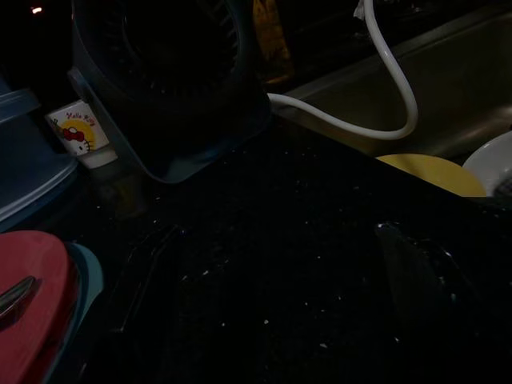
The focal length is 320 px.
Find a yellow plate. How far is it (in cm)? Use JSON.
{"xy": [438, 171], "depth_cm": 49.0}
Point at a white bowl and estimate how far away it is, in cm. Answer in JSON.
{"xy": [490, 163], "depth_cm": 46.1}
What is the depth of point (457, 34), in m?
0.53
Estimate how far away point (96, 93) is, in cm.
26.0
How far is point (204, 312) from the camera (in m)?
0.15
